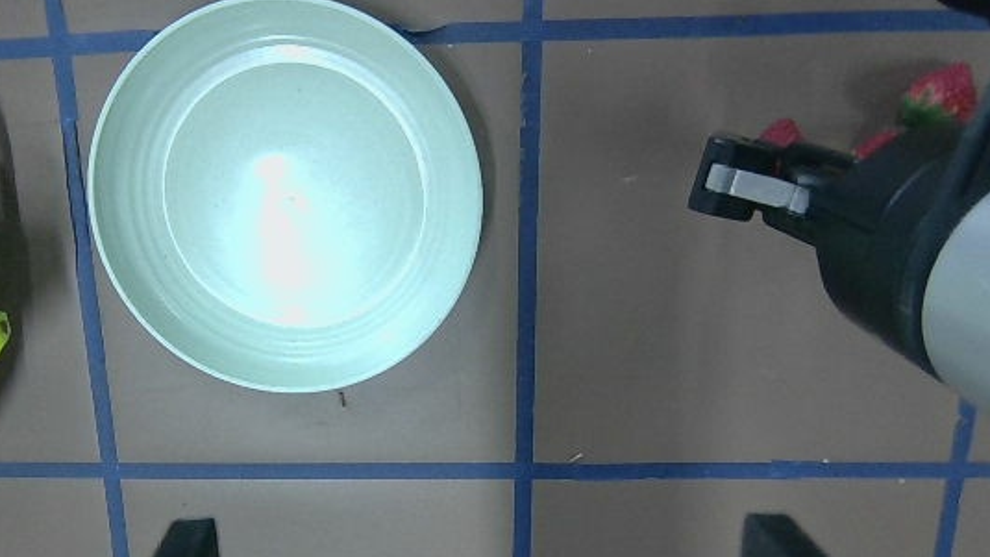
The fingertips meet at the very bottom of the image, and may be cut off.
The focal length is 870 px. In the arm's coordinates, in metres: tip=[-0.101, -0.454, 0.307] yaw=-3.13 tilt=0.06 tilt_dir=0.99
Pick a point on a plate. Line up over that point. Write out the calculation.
Plate: pixel (287, 195)
Spot straight below the gripper: (469, 257)
Offset right in the picture ~ -0.093 m
Offset up in the picture ~ 0.032 m
Picture right, in the arm's axes = (cos(yaw), sin(yaw)) = (cos(-3.13), sin(-3.13)) = (-1.000, -0.012)
Picture up, in the arm's axes = (-sin(yaw), cos(yaw)) = (0.012, -1.000)
Move = offset right * picture right + offset up * picture up = -0.093 * (-1.000, -0.012) + 0.032 * (0.012, -1.000) = (0.093, -0.031) m
Target = tip + move = (-0.101, -0.454) + (0.093, -0.031) = (-0.008, -0.485) m
Distance to move = sqrt(0.093**2 + (-0.031)**2) = 0.098 m
Lined up to begin with (within 0.02 m)? 0.098 >= 0.02, so no
